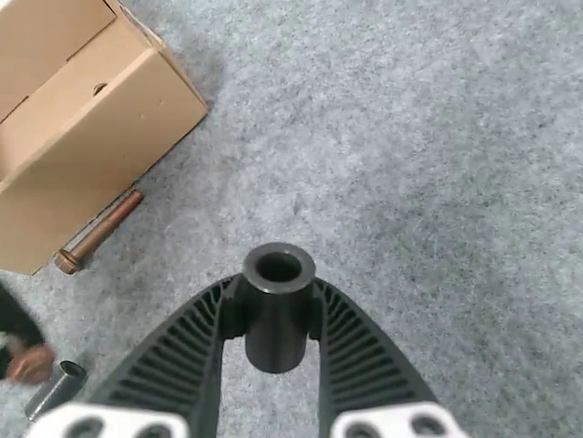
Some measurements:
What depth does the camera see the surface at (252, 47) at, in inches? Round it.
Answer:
around 13in
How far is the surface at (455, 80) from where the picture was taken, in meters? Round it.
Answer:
around 0.26m
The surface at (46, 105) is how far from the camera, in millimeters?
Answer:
around 385mm
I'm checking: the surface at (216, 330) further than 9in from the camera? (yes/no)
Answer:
no
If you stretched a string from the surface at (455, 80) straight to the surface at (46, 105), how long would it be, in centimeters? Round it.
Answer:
around 36cm
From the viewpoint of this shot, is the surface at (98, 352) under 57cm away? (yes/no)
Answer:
yes
